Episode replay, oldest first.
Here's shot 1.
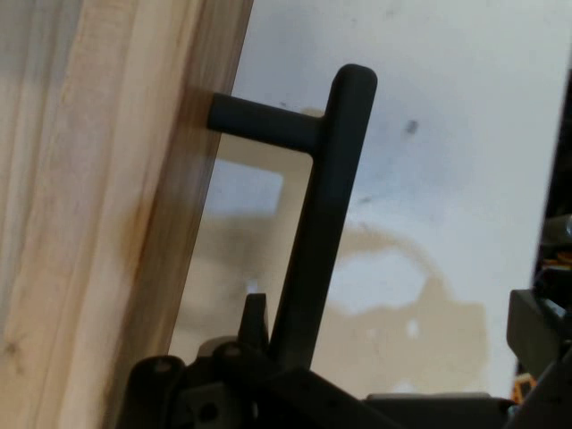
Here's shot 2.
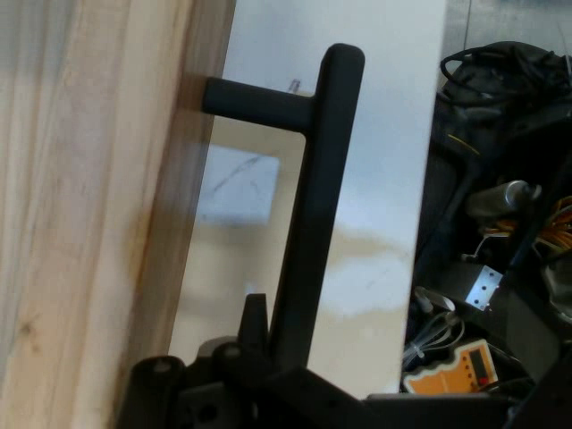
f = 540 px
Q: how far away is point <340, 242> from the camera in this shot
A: From where the picture was taken, point <340, 242> is about 26.7 cm away.
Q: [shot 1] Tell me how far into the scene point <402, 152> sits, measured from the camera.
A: Point <402, 152> is at a depth of 26.3 cm.
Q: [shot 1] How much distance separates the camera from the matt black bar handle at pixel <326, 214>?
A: The estimated depth of the matt black bar handle at pixel <326, 214> from the camera is 19.0 cm.
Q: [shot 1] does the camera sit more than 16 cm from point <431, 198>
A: yes
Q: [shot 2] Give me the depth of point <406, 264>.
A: The depth of point <406, 264> is 27.0 cm.
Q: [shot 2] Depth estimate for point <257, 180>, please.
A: Looking through the camera, point <257, 180> is about 26.5 cm away.
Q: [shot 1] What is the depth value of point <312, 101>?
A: Point <312, 101> lies at roughly 26.0 cm from the camera.
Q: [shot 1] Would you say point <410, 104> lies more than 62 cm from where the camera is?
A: no
